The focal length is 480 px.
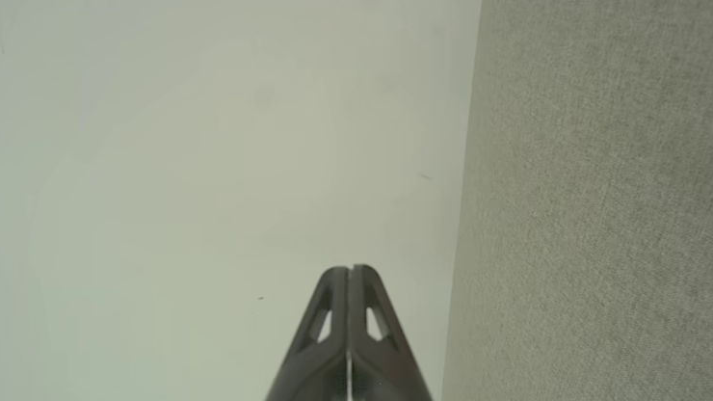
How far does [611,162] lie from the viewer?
0.206 metres

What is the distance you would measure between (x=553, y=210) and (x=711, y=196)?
0.342 ft

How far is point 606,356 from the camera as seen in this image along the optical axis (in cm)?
20.1

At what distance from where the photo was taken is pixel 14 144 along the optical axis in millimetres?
466

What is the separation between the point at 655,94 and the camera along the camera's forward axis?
0.590 feet

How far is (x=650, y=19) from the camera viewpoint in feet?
0.607

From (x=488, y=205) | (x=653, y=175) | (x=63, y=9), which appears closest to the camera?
(x=653, y=175)

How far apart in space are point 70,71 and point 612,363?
0.493 meters

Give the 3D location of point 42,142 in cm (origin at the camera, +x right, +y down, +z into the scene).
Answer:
(-30.2, -5.5, 46.8)

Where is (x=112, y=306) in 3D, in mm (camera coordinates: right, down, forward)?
(-268, 115, 510)

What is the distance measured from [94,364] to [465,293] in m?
0.423

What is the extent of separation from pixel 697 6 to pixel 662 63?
0.021 m

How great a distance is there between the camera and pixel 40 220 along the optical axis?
19.06 inches

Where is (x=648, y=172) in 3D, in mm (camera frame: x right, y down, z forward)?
(113, -11, 181)

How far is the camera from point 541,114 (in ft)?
0.901

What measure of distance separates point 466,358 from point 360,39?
1.052 feet

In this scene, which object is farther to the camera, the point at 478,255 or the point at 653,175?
the point at 478,255

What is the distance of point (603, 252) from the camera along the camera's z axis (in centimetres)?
20.8

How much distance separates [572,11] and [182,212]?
402mm

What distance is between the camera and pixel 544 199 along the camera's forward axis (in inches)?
10.49

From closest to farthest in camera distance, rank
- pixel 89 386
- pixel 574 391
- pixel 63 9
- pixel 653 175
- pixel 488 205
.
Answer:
pixel 653 175
pixel 574 391
pixel 488 205
pixel 63 9
pixel 89 386

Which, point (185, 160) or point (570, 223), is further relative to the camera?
point (185, 160)

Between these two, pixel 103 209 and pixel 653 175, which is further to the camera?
pixel 103 209
